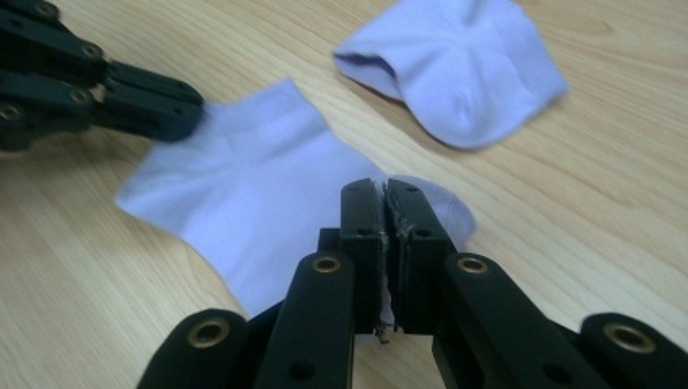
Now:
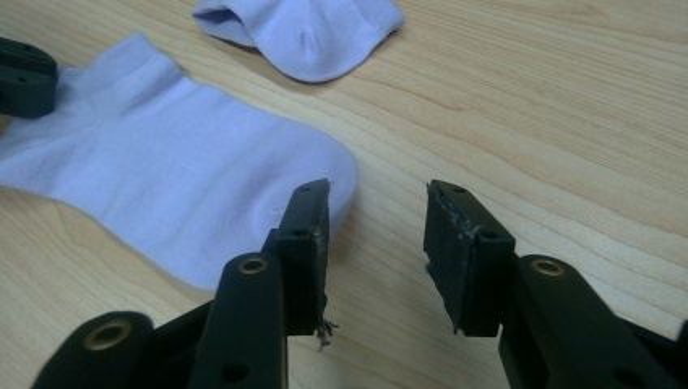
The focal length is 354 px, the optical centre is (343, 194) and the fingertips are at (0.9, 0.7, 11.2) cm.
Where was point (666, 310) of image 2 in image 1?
out of view
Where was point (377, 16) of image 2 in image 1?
[537, 82]
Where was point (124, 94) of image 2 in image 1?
[264, 138]
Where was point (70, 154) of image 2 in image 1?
[206, 196]
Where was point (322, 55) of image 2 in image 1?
[476, 122]
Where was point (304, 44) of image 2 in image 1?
[458, 108]
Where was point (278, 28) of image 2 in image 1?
[431, 86]
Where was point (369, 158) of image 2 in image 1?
[511, 238]
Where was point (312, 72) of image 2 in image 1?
[461, 137]
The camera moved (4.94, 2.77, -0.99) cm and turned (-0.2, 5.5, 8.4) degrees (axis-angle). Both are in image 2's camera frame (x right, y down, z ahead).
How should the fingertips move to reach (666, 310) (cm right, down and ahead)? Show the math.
In image 1: out of view, so can't triangulate
Depth ≈ 12.6 cm
Right of the camera = (x − centre x) × depth ÷ focal length = (666 − 343) × 12.6 ÷ 354 = 11.5 cm
Down from the camera = (y − centre y) × depth ÷ focal length = (310 − 194) × 12.6 ÷ 354 = 4.1 cm
Offset = (right, down, depth) − fingertips = (11.5, 4.1, 12.6) − (0.9, 0.7, 11.2) = (10.6, 3.4, 1.4) cm
If I closed now, would that point be between the fingertips? no
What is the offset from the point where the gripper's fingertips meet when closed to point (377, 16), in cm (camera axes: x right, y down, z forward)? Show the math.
In image 1: (537, 82)
Lens distortion: small
Without the rotation = (537, 82) rotated by (0.2, -5.5, -8.4) degrees = (478, 62)
Disparity in x = 478 − 377 = 101 px
Pixels from centre = 478 − 343 = 135 px
Depth = (focal length × move right − pixels from centre × move ahead) ÷ disparity = (354 × 4.94 − 135 × (-0.99)) ÷ 101 = (1748.76 − (-133.65)) ÷ 101 = 1882.41 ÷ 101 = 18.6 cm
Right of the camera = (x − centre x) × depth ÷ focal length = (377 − 343) × 18.6 ÷ 354 = 1.8 cm
Down from the camera = (y − centre y) × depth ÷ focal length = (16 − 194) × 18.6 ÷ 354 = -9.4 cm
Offset = (right, down, depth) − fingertips = (1.8, -9.4, 18.6) − (0.9, 0.7, 11.2) = (0.9, -10.1, 7.4) cm
If I closed now, would that point be between the fingertips? no
